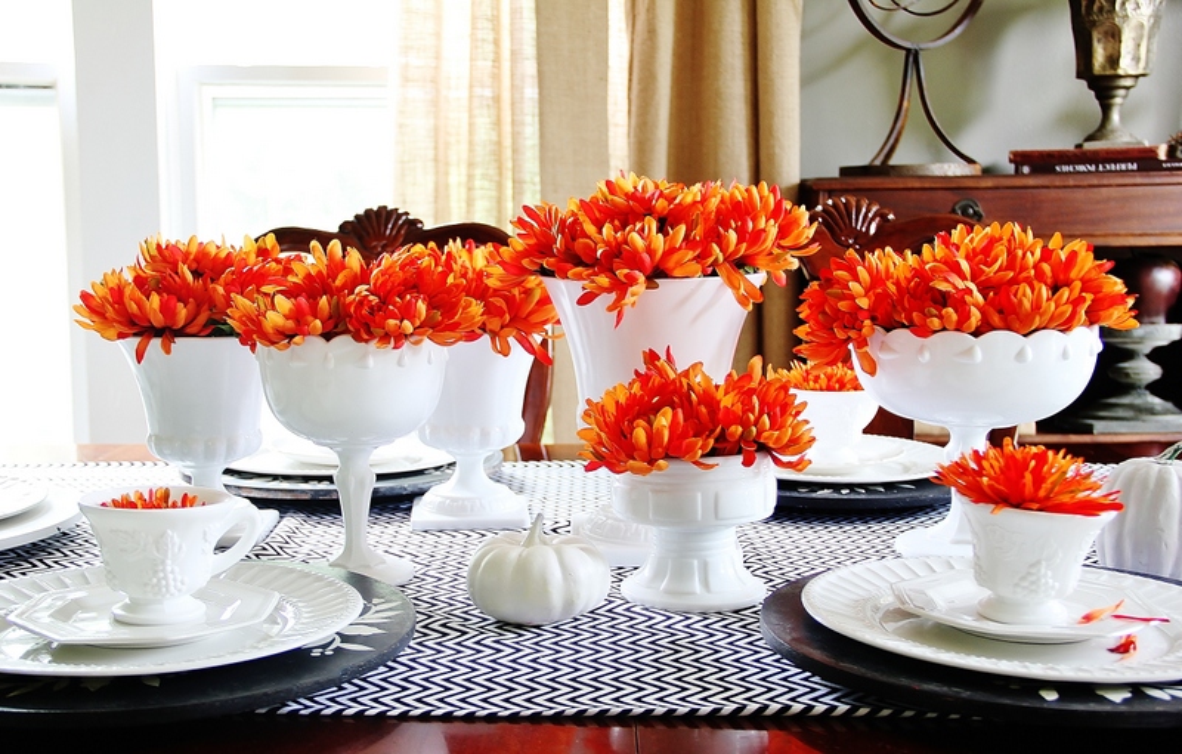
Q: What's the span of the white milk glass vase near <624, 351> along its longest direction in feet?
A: 0.7
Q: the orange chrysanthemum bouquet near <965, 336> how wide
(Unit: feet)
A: 0.8
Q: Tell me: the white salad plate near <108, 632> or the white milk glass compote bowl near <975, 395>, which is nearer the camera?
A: white salad plate
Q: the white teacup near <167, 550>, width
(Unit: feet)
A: 0.3
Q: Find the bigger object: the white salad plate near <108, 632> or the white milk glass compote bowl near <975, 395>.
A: white milk glass compote bowl
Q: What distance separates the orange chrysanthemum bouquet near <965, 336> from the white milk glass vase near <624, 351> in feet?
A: 0.9
